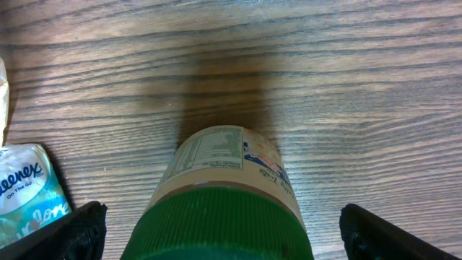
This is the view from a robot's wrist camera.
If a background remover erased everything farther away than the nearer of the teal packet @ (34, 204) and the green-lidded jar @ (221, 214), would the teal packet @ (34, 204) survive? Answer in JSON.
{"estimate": "no"}

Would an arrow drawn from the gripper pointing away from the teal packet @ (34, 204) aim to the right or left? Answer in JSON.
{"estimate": "right"}

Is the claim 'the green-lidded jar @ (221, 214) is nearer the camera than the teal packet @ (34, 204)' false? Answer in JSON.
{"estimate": "no"}

